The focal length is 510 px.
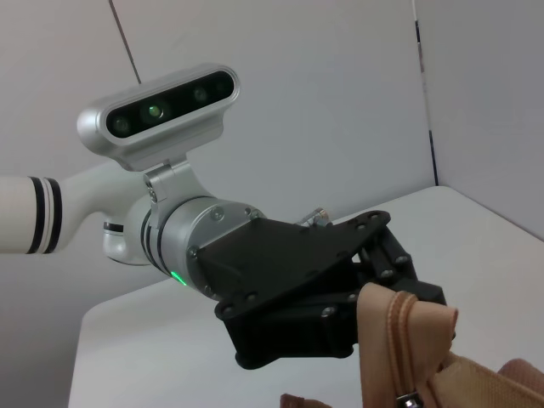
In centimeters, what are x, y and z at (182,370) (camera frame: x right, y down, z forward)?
(-11.1, 19.2, 60.1)

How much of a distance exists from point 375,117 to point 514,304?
0.366 meters

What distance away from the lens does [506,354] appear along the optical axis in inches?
19.99

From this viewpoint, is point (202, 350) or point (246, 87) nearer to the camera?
point (202, 350)

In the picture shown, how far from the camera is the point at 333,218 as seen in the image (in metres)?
0.866

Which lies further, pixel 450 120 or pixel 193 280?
pixel 450 120

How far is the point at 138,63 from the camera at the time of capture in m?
0.695

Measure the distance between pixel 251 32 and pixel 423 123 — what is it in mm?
318

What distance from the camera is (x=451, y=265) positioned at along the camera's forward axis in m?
0.655

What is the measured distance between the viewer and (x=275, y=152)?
0.797m

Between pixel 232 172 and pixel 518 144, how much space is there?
39.9cm

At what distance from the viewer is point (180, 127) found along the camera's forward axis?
0.970 ft

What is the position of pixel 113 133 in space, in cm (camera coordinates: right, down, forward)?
(-8.8, -3.8, 27.6)

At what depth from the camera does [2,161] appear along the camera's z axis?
69.8 centimetres

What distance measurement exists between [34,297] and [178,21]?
46.1 cm

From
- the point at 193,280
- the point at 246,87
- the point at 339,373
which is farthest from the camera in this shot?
the point at 246,87

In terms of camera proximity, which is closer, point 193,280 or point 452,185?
point 193,280

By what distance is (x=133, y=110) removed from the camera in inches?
11.04

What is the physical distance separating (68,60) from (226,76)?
0.455 metres

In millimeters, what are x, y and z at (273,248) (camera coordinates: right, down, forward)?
(-2, 20, 238)

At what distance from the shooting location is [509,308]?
561 millimetres

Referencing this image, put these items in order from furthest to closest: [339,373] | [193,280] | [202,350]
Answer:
1. [202,350]
2. [339,373]
3. [193,280]

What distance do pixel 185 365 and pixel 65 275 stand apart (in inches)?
11.41
